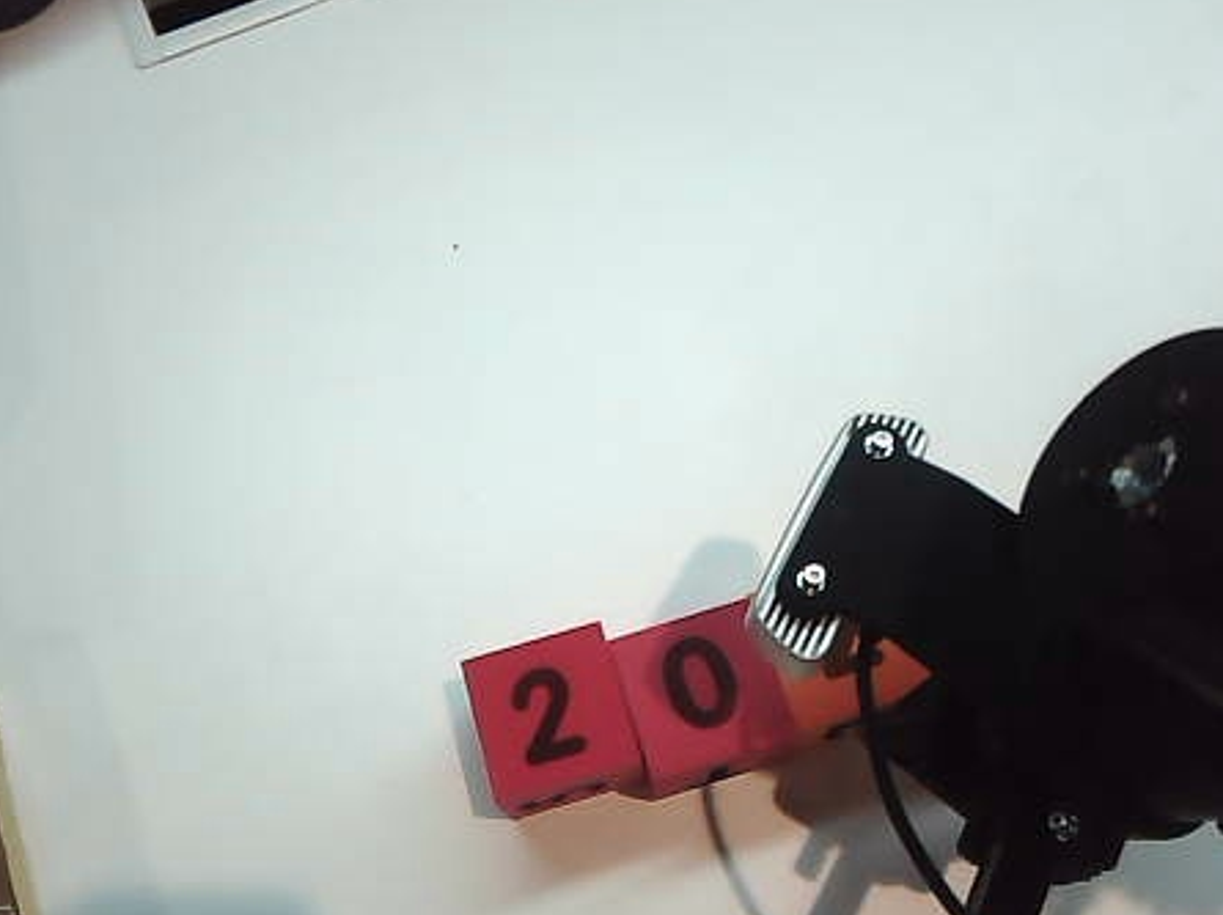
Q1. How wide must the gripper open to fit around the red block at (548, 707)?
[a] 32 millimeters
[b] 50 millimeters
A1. [b]

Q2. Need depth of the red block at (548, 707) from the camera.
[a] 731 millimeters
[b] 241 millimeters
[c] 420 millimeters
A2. [c]

